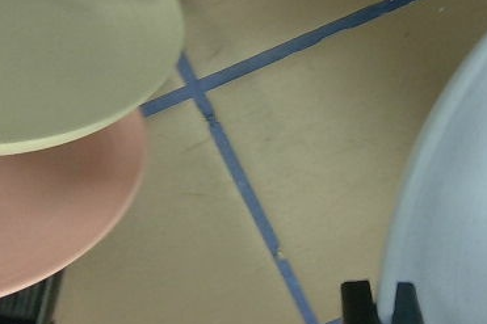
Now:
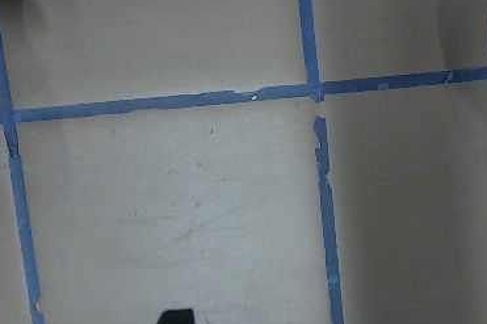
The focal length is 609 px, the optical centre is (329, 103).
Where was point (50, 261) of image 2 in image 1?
[281, 211]
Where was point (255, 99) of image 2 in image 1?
out of view
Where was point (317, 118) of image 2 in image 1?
out of view
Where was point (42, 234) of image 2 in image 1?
[266, 188]
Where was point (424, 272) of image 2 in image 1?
out of view
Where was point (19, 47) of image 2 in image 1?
[183, 12]
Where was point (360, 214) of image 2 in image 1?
out of view
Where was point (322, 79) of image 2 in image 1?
out of view
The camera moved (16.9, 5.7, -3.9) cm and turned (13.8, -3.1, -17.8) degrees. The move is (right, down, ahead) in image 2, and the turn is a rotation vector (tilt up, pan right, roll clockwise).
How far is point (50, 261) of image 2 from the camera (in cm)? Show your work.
Match in image 1: (281, 211)
Lens distortion: small
Without the rotation = (281, 211) rotated by (-13.8, 3.1, 17.8) degrees = (255, 352)
Parallax in x = 255 - 50 = 205 px
Pixels from centre = 255 - 329 = -74 px
Depth = (focal length * move right - pixels from centre * move ahead) / parallax = (609 * 16.9 - (-74) * (-3.9)) / 205 = (10292.1 - 288.6) / 205 = 10003.5 / 205 = 48.8 cm
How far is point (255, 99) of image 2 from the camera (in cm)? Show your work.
Match in image 1: out of view, so can't triangulate
Estimated depth ≈ 47.7 cm
